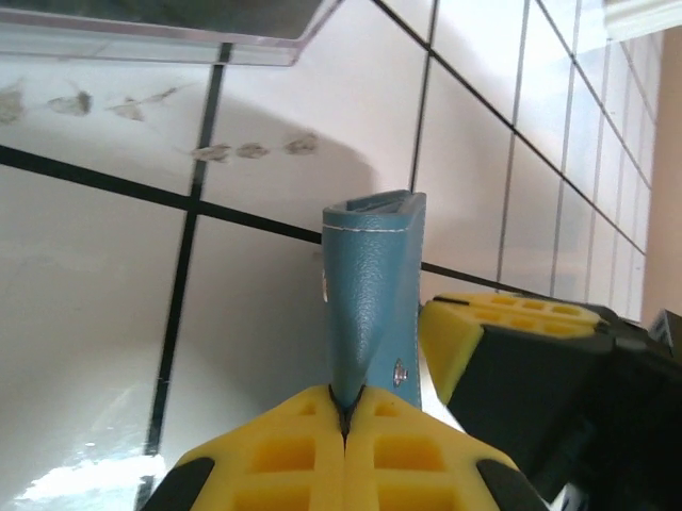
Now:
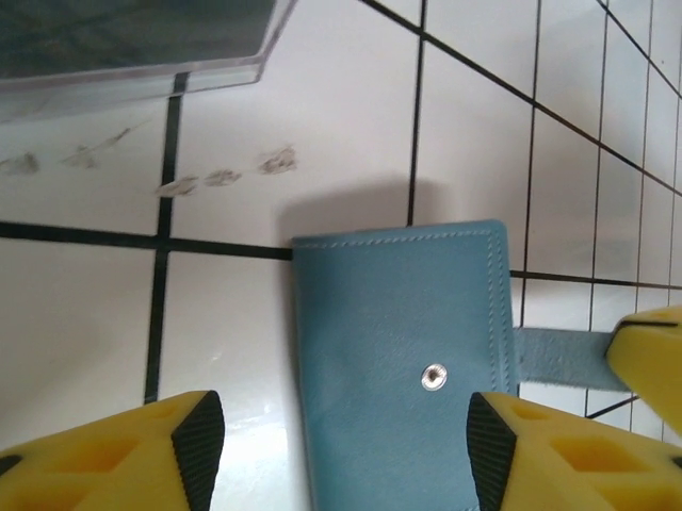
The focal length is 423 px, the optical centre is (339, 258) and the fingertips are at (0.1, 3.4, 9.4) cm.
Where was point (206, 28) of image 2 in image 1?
[257, 5]
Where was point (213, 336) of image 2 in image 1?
[229, 305]
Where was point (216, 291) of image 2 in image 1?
[236, 259]
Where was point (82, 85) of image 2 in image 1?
[142, 37]
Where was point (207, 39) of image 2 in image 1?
[255, 15]
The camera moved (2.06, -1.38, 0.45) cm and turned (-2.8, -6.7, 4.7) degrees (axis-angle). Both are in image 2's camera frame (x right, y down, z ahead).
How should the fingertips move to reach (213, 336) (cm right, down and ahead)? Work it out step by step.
Same point in image 1: (229, 305)
Lens distortion: small
Corrected for the turn = (229, 305) rotated by (2.8, 6.7, -4.7) degrees = (284, 290)
Parallax in x = 284 - 213 = 71 px
Pixels from centre = 284 - 339 = -55 px
Depth = (focal length * move right - pixels from centre * move ahead) / parallax = (423 * 2.06 - (-55) * 0.45) / 71 = (871.38 - (-24.75)) / 71 = 896.13 / 71 = 12.6 cm
Right of the camera = (x - centre x) * depth / focal length = (213 - 339) * 12.6 / 423 = -3.8 cm
Down from the camera = (y - centre y) * depth / focal length = (336 - 258) * 12.6 / 423 = 2.3 cm
From the fingertips = (right, down, depth) - fingertips = (-3.8, 2.3, 12.6) - (0.1, 3.4, 9.4) = (-3.9, -1.1, 3.2) cm
Between the fingers? no
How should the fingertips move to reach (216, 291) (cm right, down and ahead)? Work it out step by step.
Same point in image 1: (236, 259)
Lens distortion: small
Corrected for the turn = (236, 259) rotated by (2.8, 6.7, -4.7) degrees = (287, 245)
Parallax in x = 287 - 216 = 71 px
Pixels from centre = 287 - 339 = -52 px
Depth = (focal length * move right - pixels from centre * move ahead) / parallax = (423 * 2.06 - (-52) * 0.45) / 71 = (871.38 - (-23.4)) / 71 = 894.78 / 71 = 12.6 cm
Right of the camera = (x - centre x) * depth / focal length = (216 - 339) * 12.6 / 423 = -3.7 cm
Down from the camera = (y - centre y) * depth / focal length = (291 - 258) * 12.6 / 423 = 1.0 cm
From the fingertips = (right, down, depth) - fingertips = (-3.7, 1.0, 12.6) - (0.1, 3.4, 9.4) = (-3.8, -2.4, 3.2) cm
Between the fingers? no
